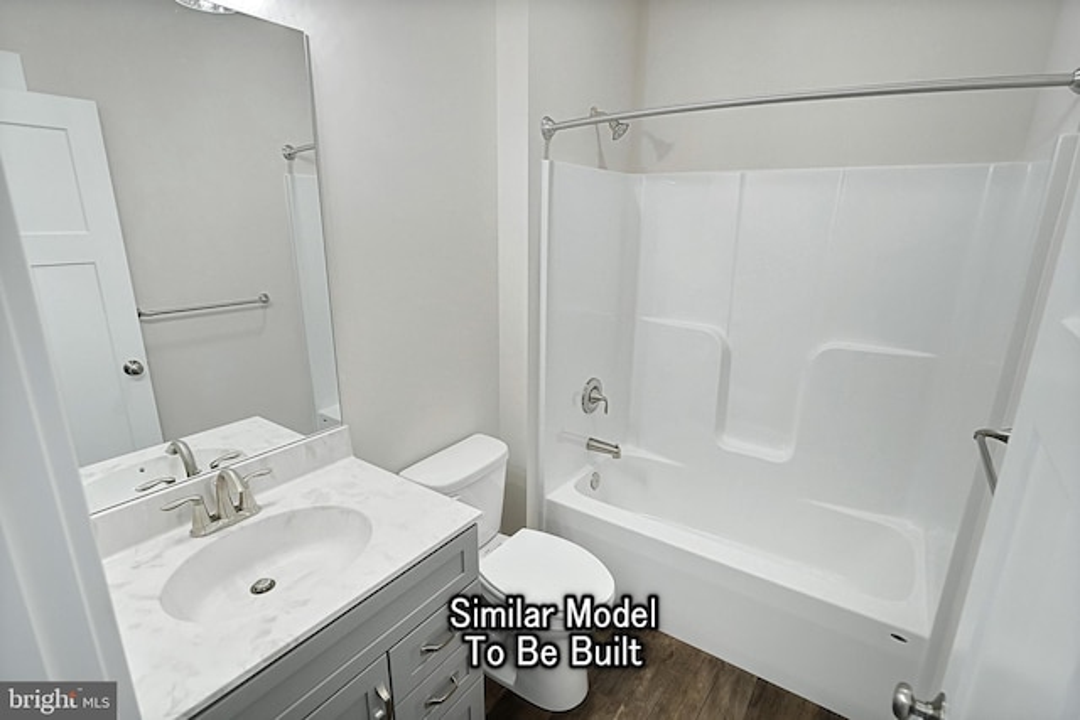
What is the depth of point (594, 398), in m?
2.289
